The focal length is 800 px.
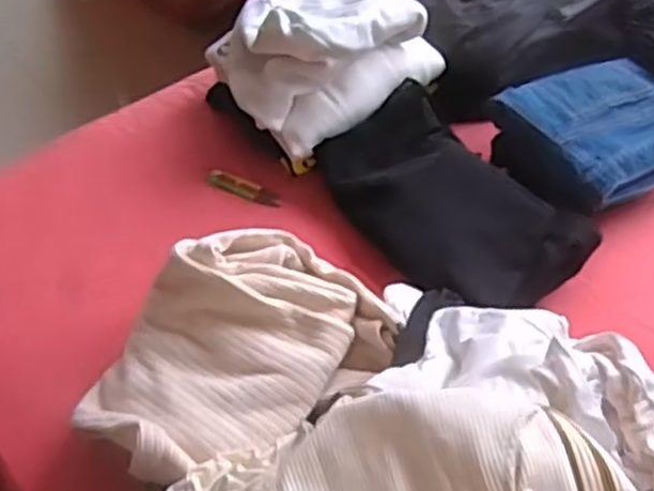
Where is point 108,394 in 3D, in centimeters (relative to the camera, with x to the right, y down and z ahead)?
(-23.7, 16.0, 89.4)

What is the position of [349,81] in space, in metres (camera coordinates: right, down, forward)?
(0.033, -0.231, 1.112)

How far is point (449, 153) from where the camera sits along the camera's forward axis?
102.7 centimetres

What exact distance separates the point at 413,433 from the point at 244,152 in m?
0.711

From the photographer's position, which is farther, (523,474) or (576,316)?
(576,316)

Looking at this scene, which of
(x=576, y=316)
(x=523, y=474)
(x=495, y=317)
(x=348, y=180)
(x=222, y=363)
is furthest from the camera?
(x=348, y=180)

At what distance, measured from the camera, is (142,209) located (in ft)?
3.838

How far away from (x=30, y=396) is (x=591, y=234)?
2.258 ft

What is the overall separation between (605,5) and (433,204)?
0.495 meters

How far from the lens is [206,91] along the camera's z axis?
4.168 ft

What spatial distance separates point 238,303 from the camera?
876mm

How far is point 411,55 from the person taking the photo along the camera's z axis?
114.9cm

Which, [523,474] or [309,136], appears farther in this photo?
[309,136]

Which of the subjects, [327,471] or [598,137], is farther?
[598,137]

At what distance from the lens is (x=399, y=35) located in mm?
1126

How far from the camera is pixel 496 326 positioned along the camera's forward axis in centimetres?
76.8

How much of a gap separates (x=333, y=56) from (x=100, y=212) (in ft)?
1.344

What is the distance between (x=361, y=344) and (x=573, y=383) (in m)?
0.315

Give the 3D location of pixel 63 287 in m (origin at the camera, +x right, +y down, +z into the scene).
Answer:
(-0.349, 0.054, 1.084)

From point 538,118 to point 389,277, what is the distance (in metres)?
0.297

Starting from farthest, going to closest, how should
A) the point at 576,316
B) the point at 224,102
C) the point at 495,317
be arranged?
the point at 224,102
the point at 576,316
the point at 495,317

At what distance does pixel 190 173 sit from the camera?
1193mm

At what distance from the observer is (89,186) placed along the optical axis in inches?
47.18
